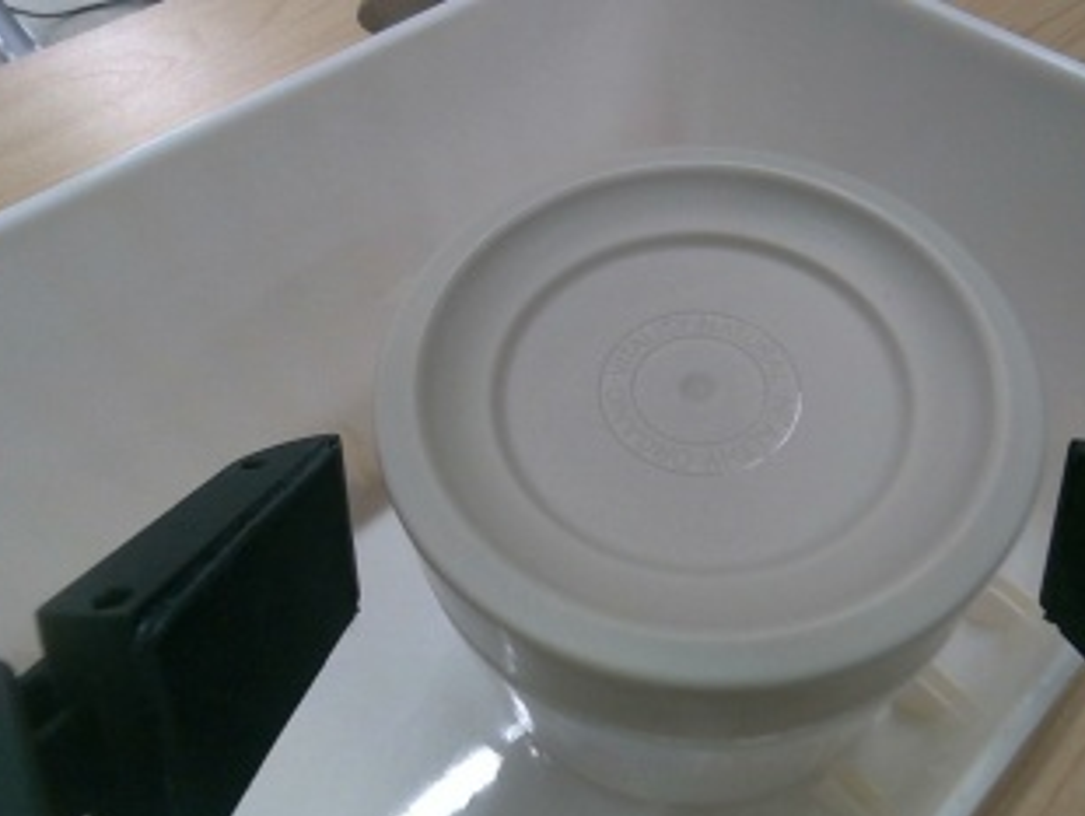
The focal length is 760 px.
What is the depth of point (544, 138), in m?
0.164
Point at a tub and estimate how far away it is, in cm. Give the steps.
Position in the image: (708, 460)
Edge pixels: (487, 655), (925, 217)
Size in pixels = √((925 - 487)² + (655 - 217)²) = 619 px
Real size ≈ 7.8 cm
Distance from the camera = focal length × real size / size in pixels = 760 × 7.8 / 619 = 9.6 cm
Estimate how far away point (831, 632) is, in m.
0.073
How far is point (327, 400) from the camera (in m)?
0.164
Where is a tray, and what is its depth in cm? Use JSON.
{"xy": [155, 299], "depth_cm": 12.6}
